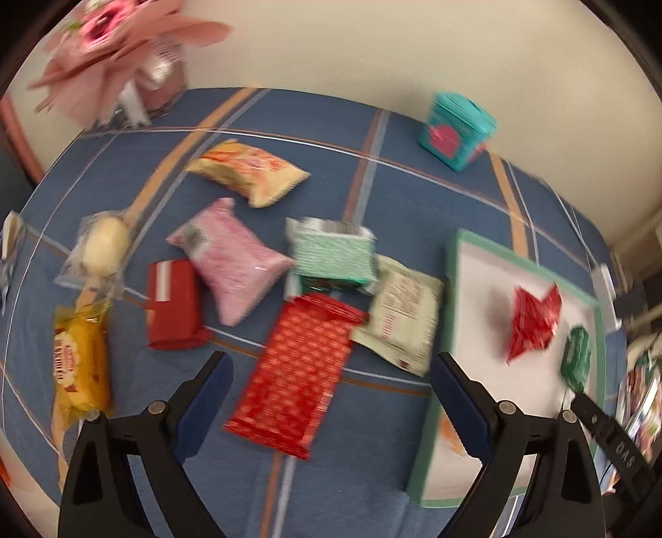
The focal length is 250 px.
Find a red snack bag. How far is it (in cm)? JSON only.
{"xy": [284, 404], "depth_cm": 15.9}
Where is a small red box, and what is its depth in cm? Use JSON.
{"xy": [173, 307], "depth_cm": 15.9}
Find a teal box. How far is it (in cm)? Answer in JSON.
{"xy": [456, 133], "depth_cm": 24.2}
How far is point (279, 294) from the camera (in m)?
0.198
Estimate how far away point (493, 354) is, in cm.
19.8
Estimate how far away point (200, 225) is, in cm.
17.5
